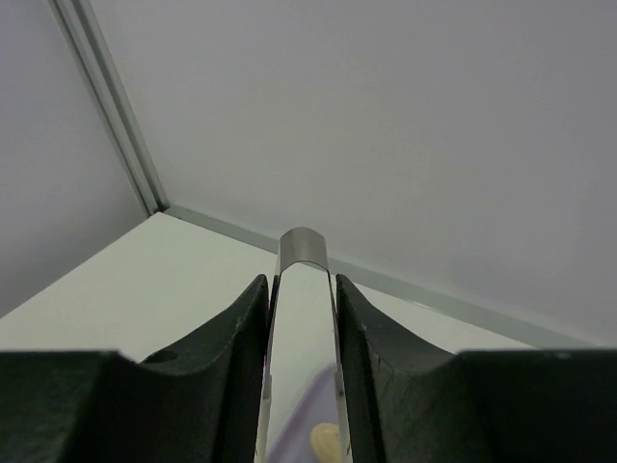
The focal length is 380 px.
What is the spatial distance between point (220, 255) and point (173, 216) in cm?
14.6

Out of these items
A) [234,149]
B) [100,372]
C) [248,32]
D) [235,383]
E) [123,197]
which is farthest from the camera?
[123,197]

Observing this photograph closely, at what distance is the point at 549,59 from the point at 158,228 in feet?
1.463

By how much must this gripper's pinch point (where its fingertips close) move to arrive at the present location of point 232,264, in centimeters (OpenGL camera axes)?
(-8.1, -1.6, -27.1)

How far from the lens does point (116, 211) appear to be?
20.78 inches

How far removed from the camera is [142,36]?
0.393m

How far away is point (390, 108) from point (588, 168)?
13.9 centimetres

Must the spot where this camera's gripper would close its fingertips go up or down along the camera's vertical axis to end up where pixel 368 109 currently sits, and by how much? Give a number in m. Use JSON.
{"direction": "up", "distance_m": 0.120}

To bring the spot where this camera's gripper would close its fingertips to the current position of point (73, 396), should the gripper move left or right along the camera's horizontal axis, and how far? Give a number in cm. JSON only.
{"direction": "left", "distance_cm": 1.8}

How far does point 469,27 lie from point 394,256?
21.3cm

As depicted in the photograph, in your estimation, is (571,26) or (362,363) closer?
(362,363)

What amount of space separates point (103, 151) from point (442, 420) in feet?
1.785

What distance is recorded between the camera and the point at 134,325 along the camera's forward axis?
1.201 feet

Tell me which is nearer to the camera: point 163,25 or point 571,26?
point 571,26

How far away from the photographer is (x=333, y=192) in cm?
37.7

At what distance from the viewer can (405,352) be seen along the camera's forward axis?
7.9 cm

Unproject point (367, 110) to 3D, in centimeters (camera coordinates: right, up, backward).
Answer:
(4.9, 9.9, -30.5)

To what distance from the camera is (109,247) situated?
47.4 centimetres

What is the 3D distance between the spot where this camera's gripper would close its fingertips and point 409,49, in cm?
19.9

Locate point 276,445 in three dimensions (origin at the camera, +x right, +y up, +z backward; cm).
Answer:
(-2.1, -14.7, -25.8)

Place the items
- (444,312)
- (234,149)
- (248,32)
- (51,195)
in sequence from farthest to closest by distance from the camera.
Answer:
(51,195) > (234,149) > (444,312) > (248,32)

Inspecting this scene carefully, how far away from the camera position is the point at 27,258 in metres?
0.449

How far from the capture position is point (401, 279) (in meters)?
0.393

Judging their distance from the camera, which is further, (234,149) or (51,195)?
(51,195)

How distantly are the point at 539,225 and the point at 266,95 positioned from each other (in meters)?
0.255

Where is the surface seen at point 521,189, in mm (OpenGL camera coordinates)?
(157, 31, -275)

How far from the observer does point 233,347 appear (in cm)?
8.2
